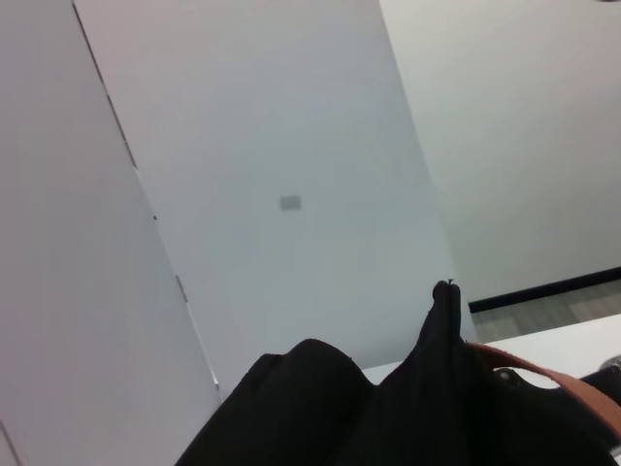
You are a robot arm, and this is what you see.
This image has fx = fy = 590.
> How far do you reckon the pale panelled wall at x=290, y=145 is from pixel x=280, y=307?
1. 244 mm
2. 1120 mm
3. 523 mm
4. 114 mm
1
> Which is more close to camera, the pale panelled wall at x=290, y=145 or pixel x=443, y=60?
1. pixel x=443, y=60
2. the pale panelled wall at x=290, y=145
2
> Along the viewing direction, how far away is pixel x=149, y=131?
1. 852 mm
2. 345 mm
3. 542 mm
1
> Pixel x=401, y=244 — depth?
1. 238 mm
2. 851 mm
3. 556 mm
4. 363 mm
2
